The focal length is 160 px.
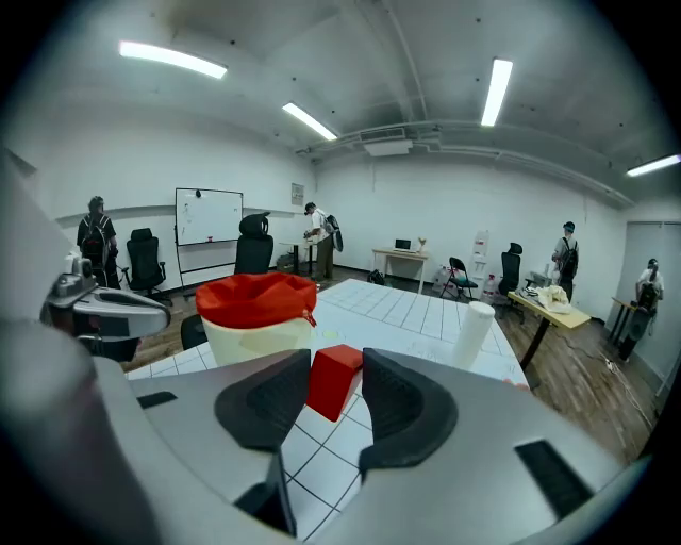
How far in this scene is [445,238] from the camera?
9.679 ft

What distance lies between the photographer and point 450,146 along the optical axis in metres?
2.15

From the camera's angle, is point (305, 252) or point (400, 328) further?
point (305, 252)

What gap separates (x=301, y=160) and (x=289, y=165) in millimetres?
491

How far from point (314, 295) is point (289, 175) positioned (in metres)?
4.36

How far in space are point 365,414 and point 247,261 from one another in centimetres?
108.3

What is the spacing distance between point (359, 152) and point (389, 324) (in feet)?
14.74

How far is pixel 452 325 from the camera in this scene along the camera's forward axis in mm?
514

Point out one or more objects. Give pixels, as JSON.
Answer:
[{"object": "small red toy block", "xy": [333, 380]}]

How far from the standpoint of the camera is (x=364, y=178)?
368.5 centimetres

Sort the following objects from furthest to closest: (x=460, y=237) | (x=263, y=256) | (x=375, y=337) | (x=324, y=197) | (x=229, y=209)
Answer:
1. (x=324, y=197)
2. (x=460, y=237)
3. (x=229, y=209)
4. (x=263, y=256)
5. (x=375, y=337)

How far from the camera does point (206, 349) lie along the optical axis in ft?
1.07

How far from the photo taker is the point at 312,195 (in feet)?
14.65

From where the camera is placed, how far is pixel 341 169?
3.98 metres

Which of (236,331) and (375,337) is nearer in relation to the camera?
(236,331)

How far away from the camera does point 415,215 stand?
126.38 inches

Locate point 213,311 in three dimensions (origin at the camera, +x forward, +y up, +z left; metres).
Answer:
(0.162, -0.050, 0.150)

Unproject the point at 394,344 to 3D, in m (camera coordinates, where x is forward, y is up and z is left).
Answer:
(0.427, -0.215, -0.162)
